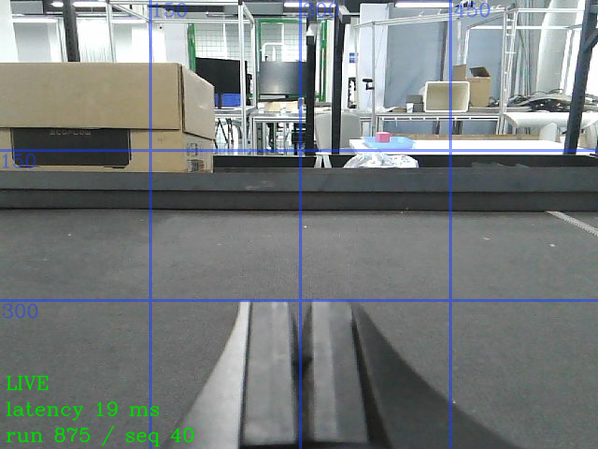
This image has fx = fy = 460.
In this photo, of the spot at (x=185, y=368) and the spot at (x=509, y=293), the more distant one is the spot at (x=509, y=293).
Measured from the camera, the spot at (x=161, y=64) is 35 inches away.
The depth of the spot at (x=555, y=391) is 16 inches.
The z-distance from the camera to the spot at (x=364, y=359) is 4 inches.
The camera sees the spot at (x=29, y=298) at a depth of 23 inches.
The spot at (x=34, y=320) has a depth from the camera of 20 inches.
